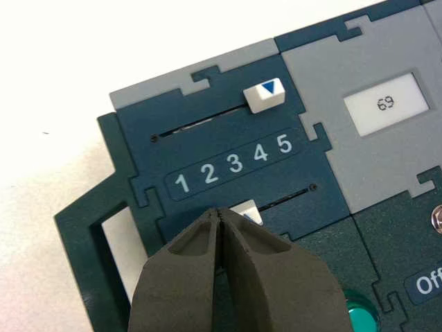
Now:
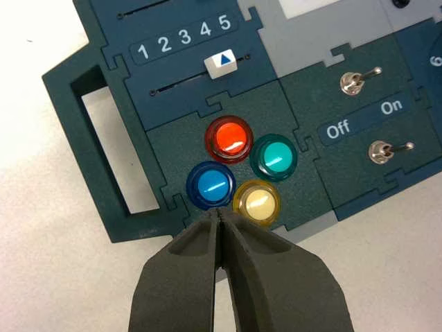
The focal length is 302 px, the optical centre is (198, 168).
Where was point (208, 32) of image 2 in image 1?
[263, 157]
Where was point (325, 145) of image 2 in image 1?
[415, 304]
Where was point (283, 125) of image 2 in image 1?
[359, 277]
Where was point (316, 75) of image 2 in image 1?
[400, 209]
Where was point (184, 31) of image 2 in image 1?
[234, 156]
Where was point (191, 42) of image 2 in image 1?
[243, 170]
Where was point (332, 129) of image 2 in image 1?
[423, 281]
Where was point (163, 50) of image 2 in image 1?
[208, 181]
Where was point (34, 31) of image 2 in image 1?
[52, 122]
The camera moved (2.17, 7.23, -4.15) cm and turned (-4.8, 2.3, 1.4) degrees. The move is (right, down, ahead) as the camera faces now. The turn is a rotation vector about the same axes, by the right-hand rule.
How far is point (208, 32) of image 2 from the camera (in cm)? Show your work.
In image 1: (263, 157)
Lens distortion: small
With the camera's turn undone = (263, 157) rotated by (4.8, -2.3, -1.4) degrees = (250, 130)
Parallax in y = 130 − 32 = 98 px
Pixels from centre = 130 − 168 = -38 px
Depth = (focal length × move down − pixels from centre × move ahead) / parallax = (302 × 7.23 − (-38) × (-4.15)) / 98 = (2183.46 − 157.7) / 98 = 2025.76 / 98 = 20.7 cm
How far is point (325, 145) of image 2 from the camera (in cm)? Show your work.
In image 1: (415, 304)
Lens distortion: small
With the camera's turn undone = (415, 304) rotated by (4.8, -2.3, -1.4) degrees = (393, 267)
Parallax in y = 267 − 145 = 122 px
Pixels from centre = 267 − 168 = 99 px
Depth = (focal length × move down − pixels from centre × move ahead) / parallax = (302 × 7.23 − 99 × (-4.15)) / 122 = (2183.46 − (-410.85)) / 122 = 2594.31 / 122 = 21.3 cm
